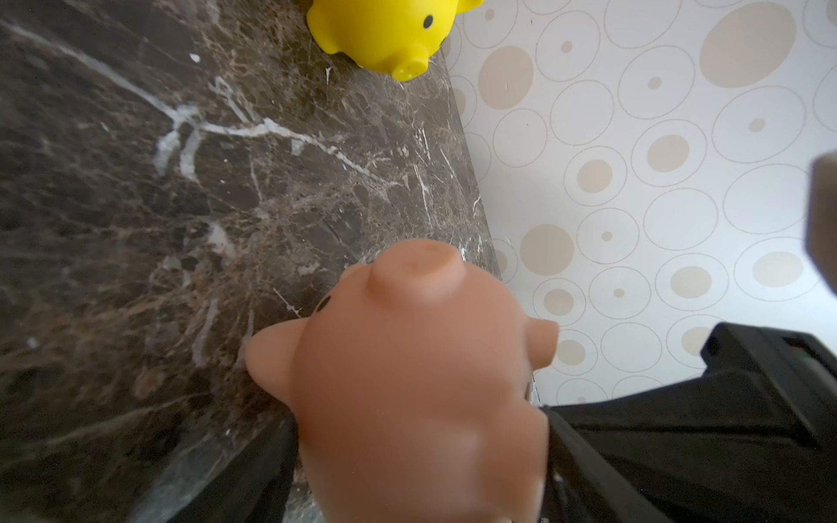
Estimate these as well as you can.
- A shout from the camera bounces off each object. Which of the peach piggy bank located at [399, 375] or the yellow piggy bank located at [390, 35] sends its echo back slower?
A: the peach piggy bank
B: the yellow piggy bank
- B
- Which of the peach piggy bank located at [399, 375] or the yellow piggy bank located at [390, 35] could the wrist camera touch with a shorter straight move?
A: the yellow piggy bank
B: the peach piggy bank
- B
